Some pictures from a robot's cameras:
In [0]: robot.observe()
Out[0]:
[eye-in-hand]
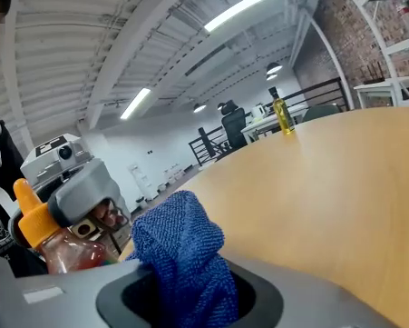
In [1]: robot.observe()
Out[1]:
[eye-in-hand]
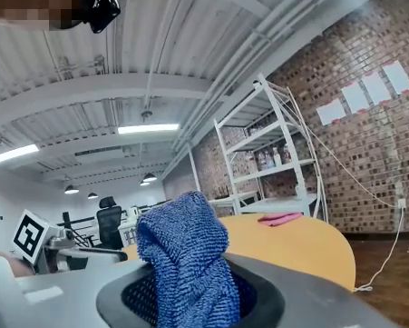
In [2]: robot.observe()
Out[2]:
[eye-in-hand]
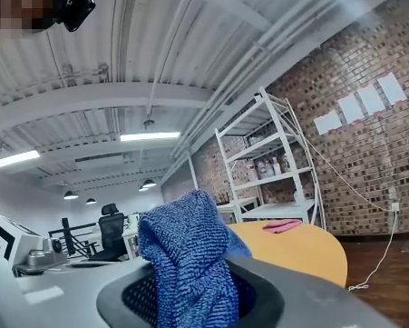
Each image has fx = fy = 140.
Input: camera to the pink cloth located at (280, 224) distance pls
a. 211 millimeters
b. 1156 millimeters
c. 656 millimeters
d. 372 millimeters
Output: c
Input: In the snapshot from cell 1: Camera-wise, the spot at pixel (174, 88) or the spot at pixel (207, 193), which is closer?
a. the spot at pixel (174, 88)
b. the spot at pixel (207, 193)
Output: a
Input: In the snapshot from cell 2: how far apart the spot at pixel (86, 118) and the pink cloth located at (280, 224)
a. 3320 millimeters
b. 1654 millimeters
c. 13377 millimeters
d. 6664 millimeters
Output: a
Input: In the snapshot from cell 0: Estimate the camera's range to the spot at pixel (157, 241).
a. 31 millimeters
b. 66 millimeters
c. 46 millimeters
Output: b
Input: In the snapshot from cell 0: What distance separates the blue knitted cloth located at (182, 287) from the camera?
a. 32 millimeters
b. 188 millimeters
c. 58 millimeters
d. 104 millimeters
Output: c
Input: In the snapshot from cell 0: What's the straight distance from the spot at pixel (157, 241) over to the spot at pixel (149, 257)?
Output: 12 millimeters
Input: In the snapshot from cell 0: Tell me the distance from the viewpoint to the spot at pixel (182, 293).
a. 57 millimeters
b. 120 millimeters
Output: a
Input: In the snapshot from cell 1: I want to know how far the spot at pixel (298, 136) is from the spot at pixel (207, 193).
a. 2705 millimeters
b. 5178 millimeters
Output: a
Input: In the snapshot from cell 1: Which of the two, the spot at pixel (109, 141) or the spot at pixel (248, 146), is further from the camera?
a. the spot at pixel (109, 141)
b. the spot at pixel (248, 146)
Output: a
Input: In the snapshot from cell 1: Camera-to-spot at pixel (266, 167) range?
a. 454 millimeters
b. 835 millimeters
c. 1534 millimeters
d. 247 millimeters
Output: c
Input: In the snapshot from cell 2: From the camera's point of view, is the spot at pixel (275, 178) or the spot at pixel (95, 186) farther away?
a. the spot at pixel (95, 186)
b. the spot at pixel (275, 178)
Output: a
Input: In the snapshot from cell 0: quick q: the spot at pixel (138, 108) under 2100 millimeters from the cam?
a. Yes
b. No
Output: b
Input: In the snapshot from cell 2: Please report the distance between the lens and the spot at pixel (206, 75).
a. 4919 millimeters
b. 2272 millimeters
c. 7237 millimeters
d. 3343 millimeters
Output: b
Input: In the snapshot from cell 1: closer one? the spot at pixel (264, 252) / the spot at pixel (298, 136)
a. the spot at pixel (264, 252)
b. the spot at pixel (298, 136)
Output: a
